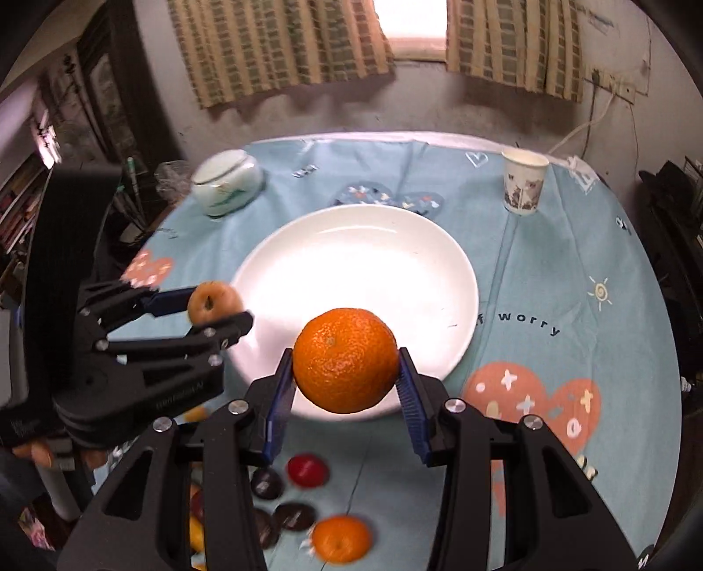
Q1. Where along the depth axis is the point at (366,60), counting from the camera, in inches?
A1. 25 in

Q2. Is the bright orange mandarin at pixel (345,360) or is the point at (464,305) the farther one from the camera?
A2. the point at (464,305)

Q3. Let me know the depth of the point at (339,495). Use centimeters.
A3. 17 cm

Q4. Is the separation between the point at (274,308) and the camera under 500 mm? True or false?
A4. true

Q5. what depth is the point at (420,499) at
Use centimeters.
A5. 16 cm

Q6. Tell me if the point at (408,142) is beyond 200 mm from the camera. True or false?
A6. true

